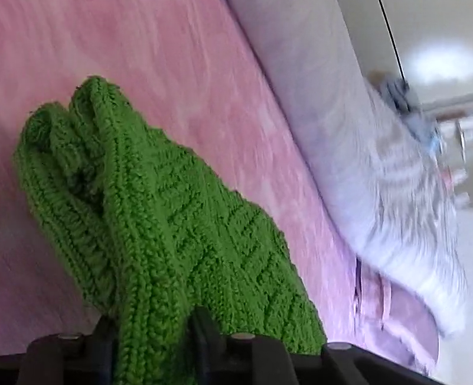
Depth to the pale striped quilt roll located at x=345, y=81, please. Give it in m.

About 0.826m.

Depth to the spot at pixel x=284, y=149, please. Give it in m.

About 0.741m.

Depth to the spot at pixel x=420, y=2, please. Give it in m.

About 1.885m.

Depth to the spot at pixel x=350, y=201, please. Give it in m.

About 0.893m.

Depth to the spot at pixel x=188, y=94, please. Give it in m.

About 0.472m.

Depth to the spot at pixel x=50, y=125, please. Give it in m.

About 0.176m.

